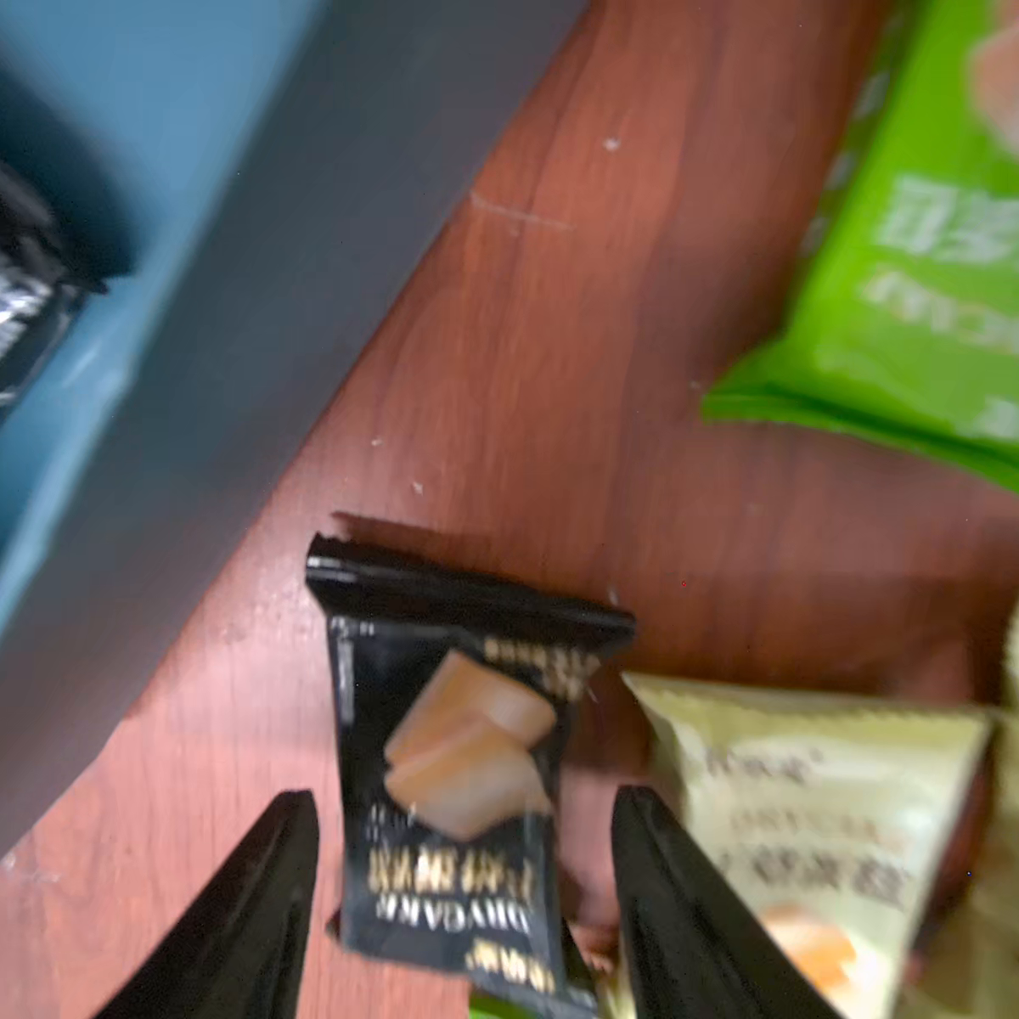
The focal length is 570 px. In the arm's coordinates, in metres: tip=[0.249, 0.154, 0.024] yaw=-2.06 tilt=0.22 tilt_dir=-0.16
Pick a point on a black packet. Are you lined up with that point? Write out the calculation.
Black packet: pixel (449, 776)
Going straight down, the gripper lands at: (478, 830)
Gap right in the picture ≈ -0.005 m
Gap up in the picture ≈ 0.010 m
Picture right, in the arm's axes = (cos(yaw), sin(yaw)) = (cos(-2.06), sin(-2.06)) = (-0.470, -0.883)
Picture up, in the arm's axes = (-sin(yaw), cos(yaw)) = (0.883, -0.470)
Move = gap right × picture right + gap up × picture up = -0.005 × (-0.470, -0.883) + 0.010 × (0.883, -0.470) = (0.011, 0.000) m
New position = tip + move = (0.249, 0.154) + (0.011, 0.000) = (0.260, 0.154) m
Length of the move = √(0.011² + 0.000²) = 0.011 m
Lined up (within 0.02 m)? 0.011 < 0.02, so yes
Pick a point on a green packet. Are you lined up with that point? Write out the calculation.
Green packet: pixel (1004, 291)
Going straight down, the gripper lands at: (478, 830)
Gap right in the picture ≈ 0.060 m
Gap up in the picture ≈ 0.078 m
Picture right, in the arm's axes = (cos(yaw), sin(yaw)) = (cos(-2.06), sin(-2.06)) = (-0.470, -0.883)
Picture up, in the arm's axes = (-sin(yaw), cos(yaw)) = (0.883, -0.470)
Move = gap right × picture right + gap up × picture up = 0.060 × (-0.470, -0.883) + 0.078 × (0.883, -0.470) = (0.041, -0.090) m
New position = tip + move = (0.249, 0.154) + (0.041, -0.090) = (0.290, 0.064) m
Length of the move = √(0.041² + (-0.090)²) = 0.099 m
Lined up (within 0.02 m)? 0.099 ≥ 0.02, so no
